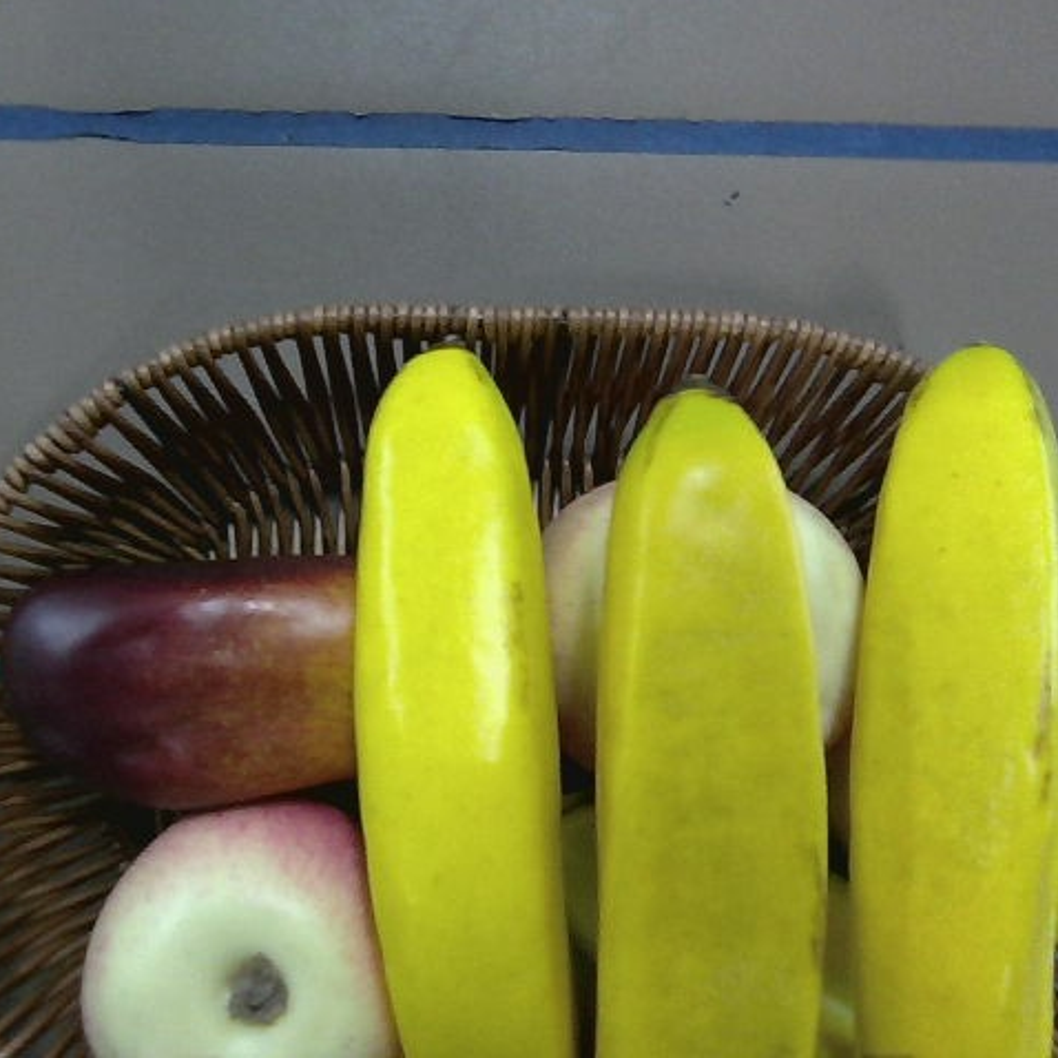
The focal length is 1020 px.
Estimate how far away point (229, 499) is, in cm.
27.7
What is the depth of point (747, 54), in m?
0.29
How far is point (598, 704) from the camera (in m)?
0.19
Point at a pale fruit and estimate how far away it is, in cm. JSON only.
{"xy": [233, 948], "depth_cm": 21.3}
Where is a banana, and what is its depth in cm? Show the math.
Location: (454, 698)
Edge pixels: (356, 712), (551, 699)
Span in pixels = √((551 - 356)² + (712 - 699)²) = 195 px
Real span ≈ 3.9 cm
Depth = focal length · real span / span in pixels = 1020 · 3.9 / 195 = 20.4 cm
